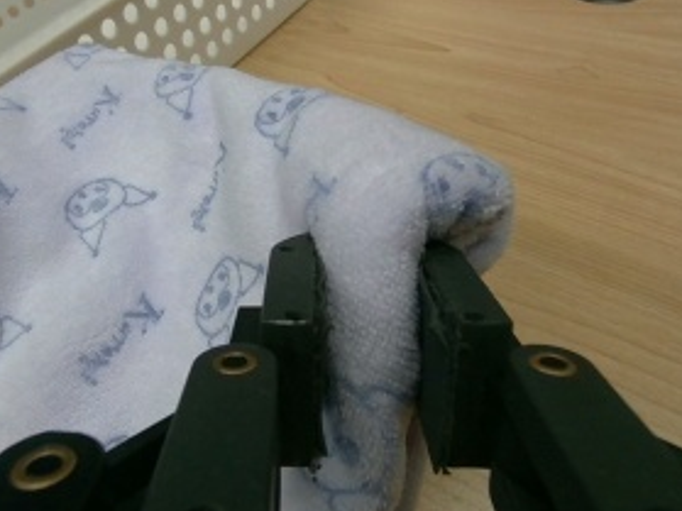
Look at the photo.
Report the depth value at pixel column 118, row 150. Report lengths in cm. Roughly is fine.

About 16 cm.

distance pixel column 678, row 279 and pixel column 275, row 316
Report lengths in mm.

About 192 mm.

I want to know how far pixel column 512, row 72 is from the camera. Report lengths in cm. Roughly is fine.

About 30 cm.

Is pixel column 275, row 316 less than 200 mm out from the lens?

Yes.

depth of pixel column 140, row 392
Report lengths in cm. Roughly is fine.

About 11 cm.

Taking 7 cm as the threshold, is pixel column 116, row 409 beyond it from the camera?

Yes.

